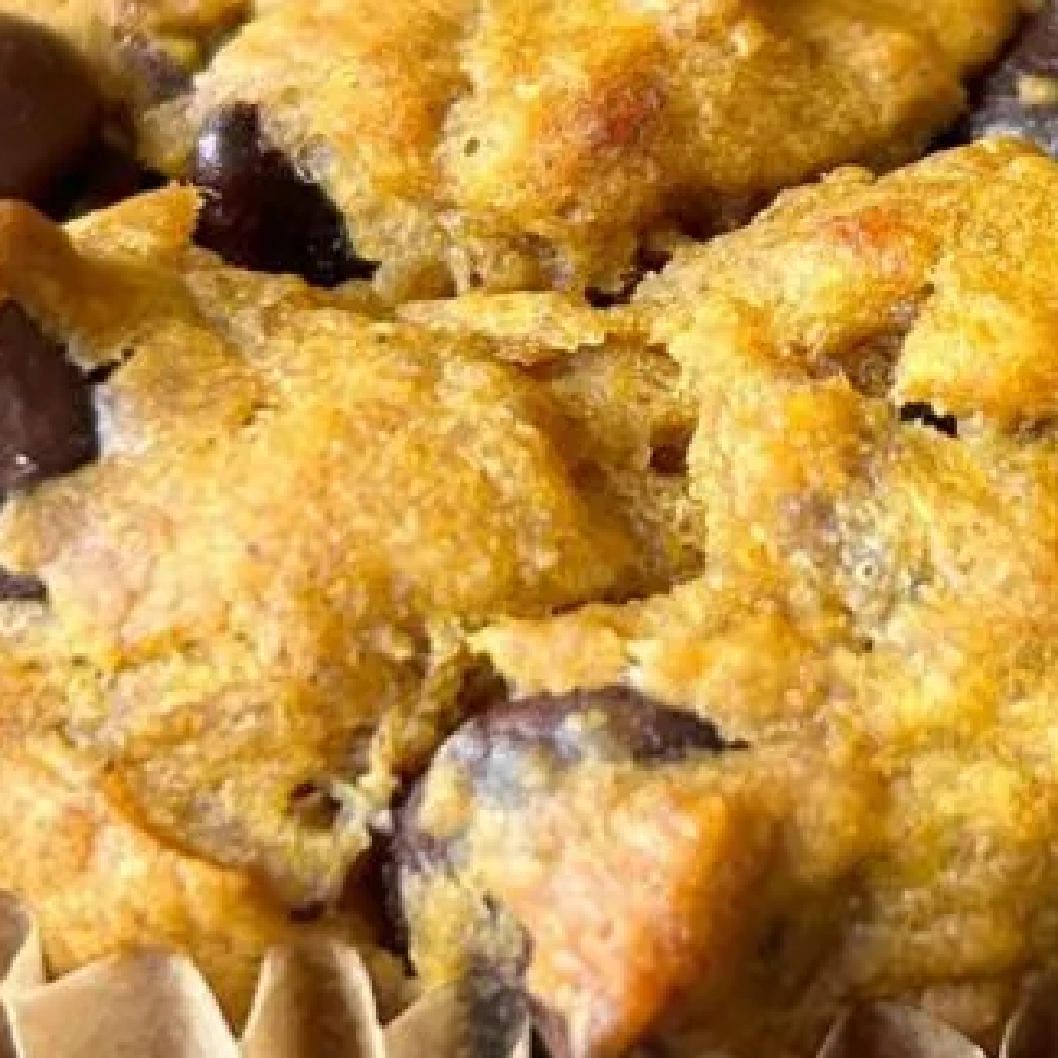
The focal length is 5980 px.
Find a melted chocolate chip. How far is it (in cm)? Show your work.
Pixel: (511, 788)
Endpoints: (511, 1013), (560, 693)
Size in the image = sqrt((560 - 511)^2 + (1013 - 693)^2) = 324 px
True size ≈ 1.0 cm
Distance = focal length * true size / size in the image = 5980 * 1.0 / 324 = 18.5 cm
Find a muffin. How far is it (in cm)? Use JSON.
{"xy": [664, 380], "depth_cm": 20.2}
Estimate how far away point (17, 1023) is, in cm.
19.3
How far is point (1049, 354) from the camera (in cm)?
19.9
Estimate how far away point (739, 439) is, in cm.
19.8
